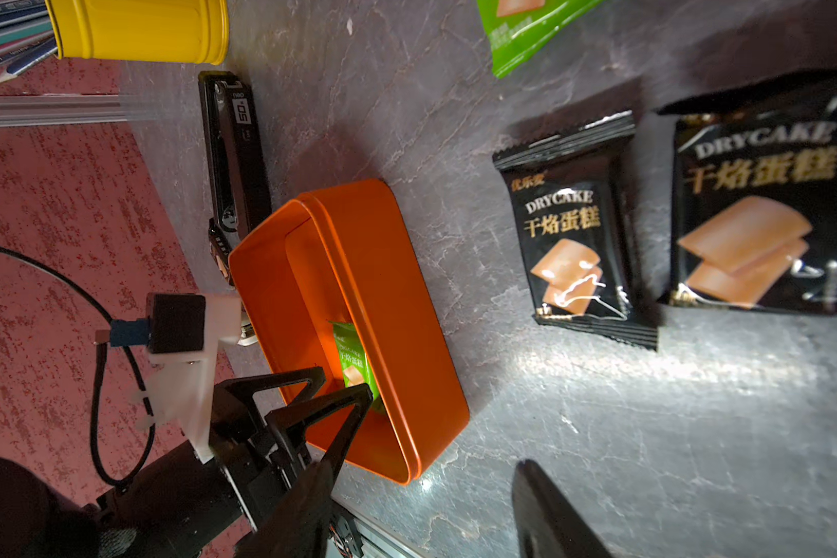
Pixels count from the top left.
**Question:** how far forward along the approach axis is the green packet at (524, 12) relative to the finger tips
Give it in meters. Just the number.
**Answer:** 0.094

**Question:** Seen from my wrist camera, is the black packet at (562, 174) above or below my line, and how far? Give it in meters. Just the number. Use signs: + is down.
**Answer:** -0.064

**Question:** Which direction and how far sideways to align the fingertips with the black packet at (562, 174)? Give it in meters. Just the number. Count right as positive.
**Answer:** +0.056

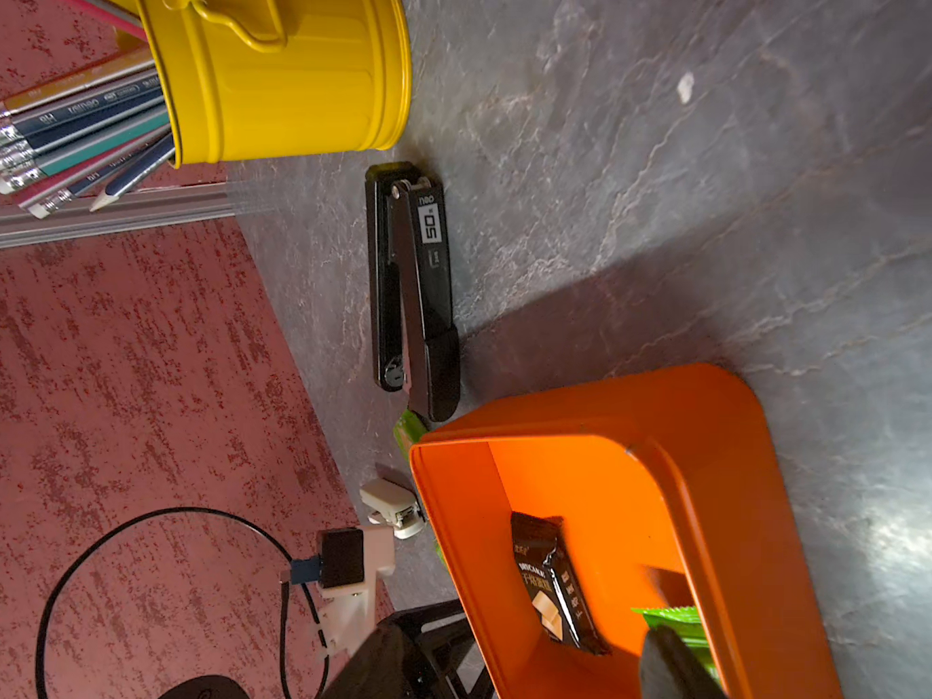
**Question:** how far forward along the approach axis is the black cookie packet at (543, 562) relative to the finger tips
Give it in meters. Just the number.
**Answer:** 0.144

**Question:** Which direction and how far sideways to align the fingertips with the black cookie packet at (543, 562)? Give it in meters. Just the number. Positive means right.
**Answer:** +0.016

